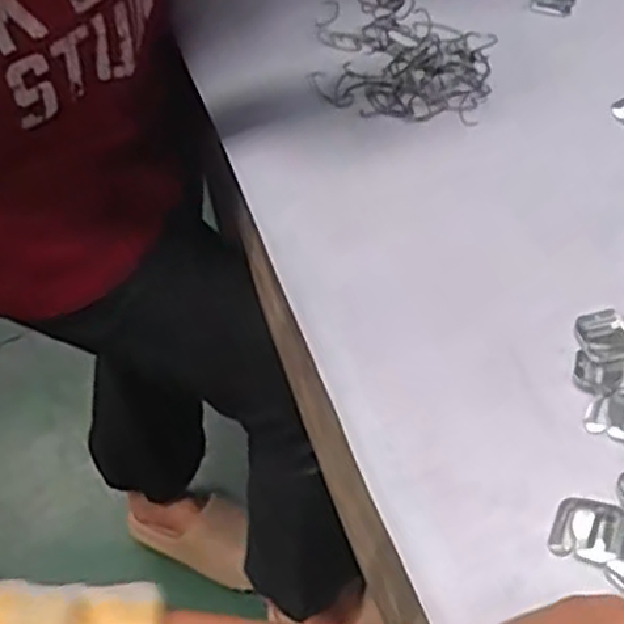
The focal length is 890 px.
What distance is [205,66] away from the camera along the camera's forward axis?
0.647 meters

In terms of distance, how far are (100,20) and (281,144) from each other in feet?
0.444

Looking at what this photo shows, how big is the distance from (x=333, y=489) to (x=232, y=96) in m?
0.289

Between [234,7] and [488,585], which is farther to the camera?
[234,7]

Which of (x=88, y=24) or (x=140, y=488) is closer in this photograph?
(x=88, y=24)

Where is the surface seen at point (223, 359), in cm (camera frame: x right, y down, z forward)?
(-7.7, 4.2, 78.4)

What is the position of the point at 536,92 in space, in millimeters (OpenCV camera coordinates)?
(156, -152, 615)

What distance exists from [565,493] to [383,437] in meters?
0.098

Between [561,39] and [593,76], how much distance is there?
5.0 cm

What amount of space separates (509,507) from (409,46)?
367 millimetres

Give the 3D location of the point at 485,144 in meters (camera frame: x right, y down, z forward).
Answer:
(0.116, -0.111, 0.590)

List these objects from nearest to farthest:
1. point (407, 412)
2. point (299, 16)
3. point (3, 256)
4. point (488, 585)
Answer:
point (488, 585), point (407, 412), point (3, 256), point (299, 16)

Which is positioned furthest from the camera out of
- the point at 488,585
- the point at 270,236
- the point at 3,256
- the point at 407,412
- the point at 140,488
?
the point at 140,488

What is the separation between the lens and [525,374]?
0.482m

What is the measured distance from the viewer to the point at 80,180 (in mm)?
619

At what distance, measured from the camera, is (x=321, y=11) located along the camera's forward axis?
2.240 ft

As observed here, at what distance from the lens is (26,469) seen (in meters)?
1.343

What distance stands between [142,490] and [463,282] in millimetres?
794

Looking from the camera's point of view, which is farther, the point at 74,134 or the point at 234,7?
the point at 234,7

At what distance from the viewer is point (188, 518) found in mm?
1217

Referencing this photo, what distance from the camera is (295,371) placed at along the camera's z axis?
22.09 inches

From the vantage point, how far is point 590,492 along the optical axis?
43.0cm

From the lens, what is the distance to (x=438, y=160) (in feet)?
1.913
